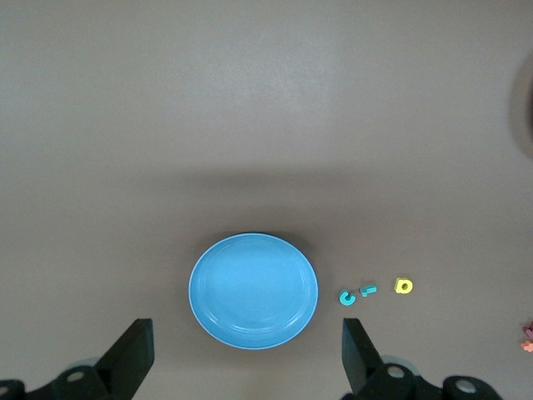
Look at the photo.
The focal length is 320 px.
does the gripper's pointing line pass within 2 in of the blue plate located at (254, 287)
no
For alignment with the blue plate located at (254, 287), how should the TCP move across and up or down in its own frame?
left by 14 mm; down by 100 mm
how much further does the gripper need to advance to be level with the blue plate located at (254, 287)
341 mm
